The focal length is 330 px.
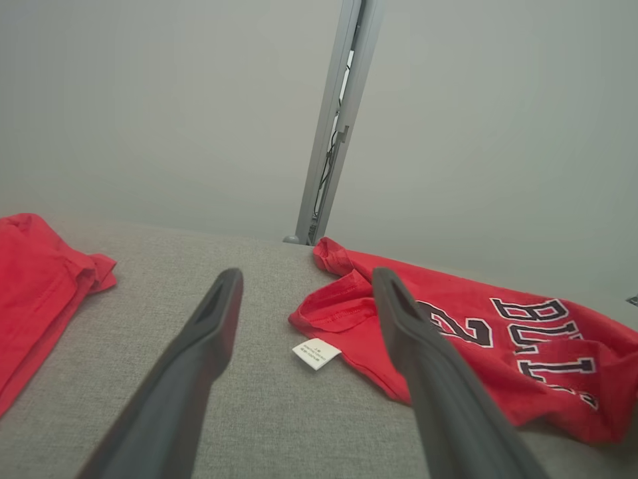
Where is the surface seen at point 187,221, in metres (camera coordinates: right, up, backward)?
(-0.288, 0.039, -0.713)

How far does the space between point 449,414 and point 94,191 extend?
2.566ft

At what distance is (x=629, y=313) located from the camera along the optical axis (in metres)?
0.547

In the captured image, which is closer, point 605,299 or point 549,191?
point 605,299

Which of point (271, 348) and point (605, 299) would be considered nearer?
point (271, 348)

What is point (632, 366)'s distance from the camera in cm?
24.4

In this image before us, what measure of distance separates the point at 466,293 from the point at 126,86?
0.650m

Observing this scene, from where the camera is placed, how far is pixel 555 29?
2.048 ft

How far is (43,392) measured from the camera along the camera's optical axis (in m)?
0.190

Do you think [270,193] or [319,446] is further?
[270,193]

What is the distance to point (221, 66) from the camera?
1.911 ft

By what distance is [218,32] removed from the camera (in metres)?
0.557

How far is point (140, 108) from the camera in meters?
0.598

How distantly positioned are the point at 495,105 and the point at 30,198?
98.4 centimetres

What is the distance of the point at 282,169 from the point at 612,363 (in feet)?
1.900

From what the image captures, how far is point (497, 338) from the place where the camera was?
12.66 inches

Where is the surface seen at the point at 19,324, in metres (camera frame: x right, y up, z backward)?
(-0.195, -0.055, -0.205)

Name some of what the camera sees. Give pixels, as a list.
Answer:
- garment (486, 339)
